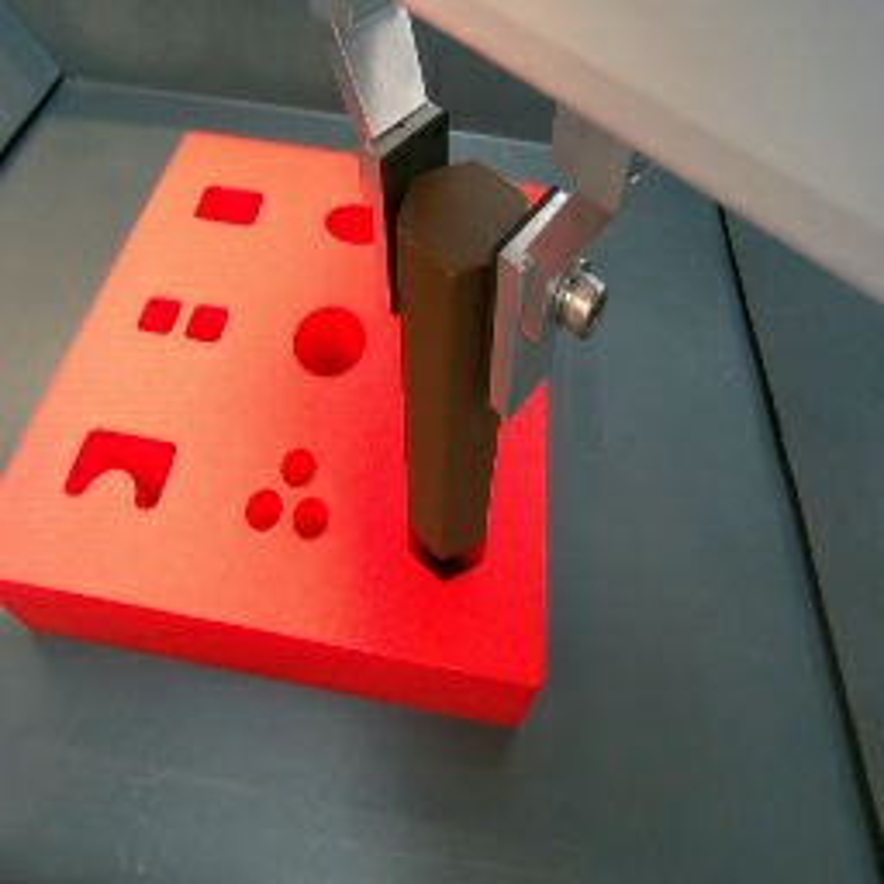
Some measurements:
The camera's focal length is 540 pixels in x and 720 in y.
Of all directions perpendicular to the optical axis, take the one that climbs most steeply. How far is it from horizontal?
35°
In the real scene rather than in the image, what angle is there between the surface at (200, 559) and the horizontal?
0°
